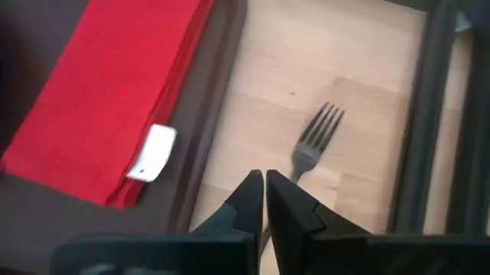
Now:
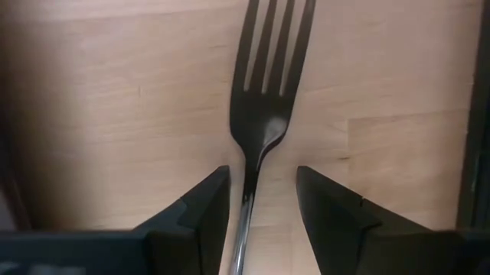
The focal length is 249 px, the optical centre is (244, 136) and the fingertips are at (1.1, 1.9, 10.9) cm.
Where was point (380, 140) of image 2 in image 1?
[353, 187]
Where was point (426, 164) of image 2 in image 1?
[372, 207]
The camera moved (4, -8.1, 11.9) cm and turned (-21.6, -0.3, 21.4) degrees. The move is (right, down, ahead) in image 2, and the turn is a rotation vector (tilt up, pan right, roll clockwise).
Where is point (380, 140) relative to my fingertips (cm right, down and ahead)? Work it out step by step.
Match in image 1: (353, 187)
Lens distortion: small
Corrected for the turn = (353, 187) rotated by (21.6, 0.3, -21.4) degrees = (351, 49)
Shift in y = 49 - 140 = -91 px
Pixels from centre = 49 - 136 = -87 px
Depth = (focal length × move down - pixels from centre × move ahead) / shift = (249 × (-8.1) - (-87) × 11.9) / (-91) = (-2016.9 - (-1035.3)) / (-91) = -981.6 / (-91) = 10.8 cm
Right of the camera = (x - centre x) × depth / focal length = (380 - 244) × 10.8 / 249 = 5.9 cm
Down from the camera = (y - centre y) × depth / focal length = (140 - 136) × 10.8 / 249 = 0.2 cm
Offset = (right, down, depth) - fingertips = (5.9, 0.2, 10.8) - (1.1, 1.9, 10.9) = (4.8, -1.7, -0.1) cm
Would closing now pinch that exact spot? maybe
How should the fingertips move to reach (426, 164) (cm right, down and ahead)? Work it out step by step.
Match in image 1: (372, 207)
Lens distortion: small
Corrected for the turn = (372, 207) rotated by (21.6, 0.3, -21.4) degrees = (373, 62)
Shift in y = 62 - 164 = -102 px
Pixels from centre = 62 - 136 = -74 px
Depth = (focal length × move down - pixels from centre × move ahead) / shift = (249 × (-8.1) - (-74) × 11.9) / (-102) = (-2016.9 - (-880.6)) / (-102) = -1136.3 / (-102) = 11.1 cm
Right of the camera = (x - centre x) × depth / focal length = (426 - 244) × 11.1 / 249 = 8.1 cm
Down from the camera = (y - centre y) × depth / focal length = (164 - 136) × 11.1 / 249 = 1.2 cm
Offset = (right, down, depth) - fingertips = (8.1, 1.2, 11.1) - (1.1, 1.9, 10.9) = (7.0, -0.7, 0.2) cm
Would closing now pinch that exact spot? no
